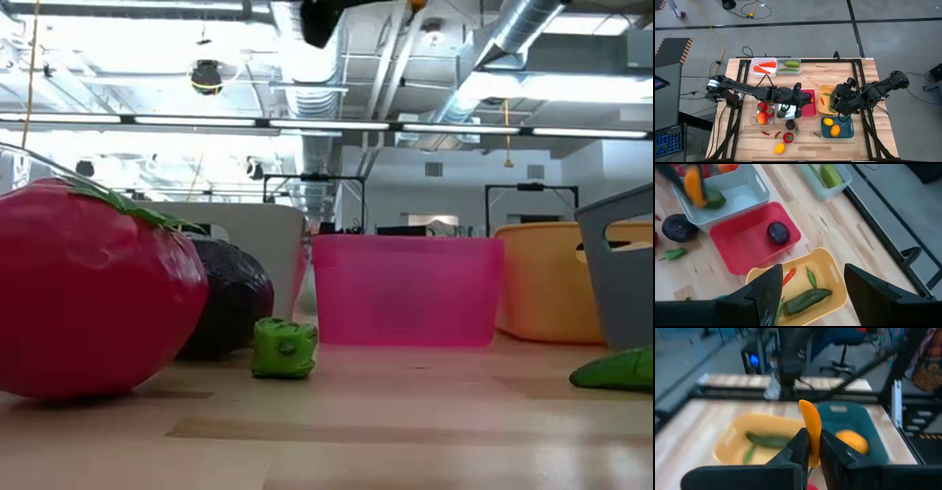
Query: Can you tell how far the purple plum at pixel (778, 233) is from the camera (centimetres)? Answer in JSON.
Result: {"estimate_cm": 36.7}
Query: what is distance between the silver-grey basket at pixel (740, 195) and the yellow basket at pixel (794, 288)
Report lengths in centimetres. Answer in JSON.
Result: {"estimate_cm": 32.0}
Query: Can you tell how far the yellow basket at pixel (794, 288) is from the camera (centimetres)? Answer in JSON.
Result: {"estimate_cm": 37.8}
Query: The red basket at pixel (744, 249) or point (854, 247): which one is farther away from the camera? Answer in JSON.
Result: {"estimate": "point (854, 247)"}
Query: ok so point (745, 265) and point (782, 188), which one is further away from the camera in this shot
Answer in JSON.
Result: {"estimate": "point (782, 188)"}
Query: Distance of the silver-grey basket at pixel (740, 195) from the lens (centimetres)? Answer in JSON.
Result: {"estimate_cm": 44.2}
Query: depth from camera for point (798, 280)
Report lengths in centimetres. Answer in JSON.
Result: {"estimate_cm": 38.7}
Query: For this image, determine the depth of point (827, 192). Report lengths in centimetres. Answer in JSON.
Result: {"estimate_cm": 46.0}
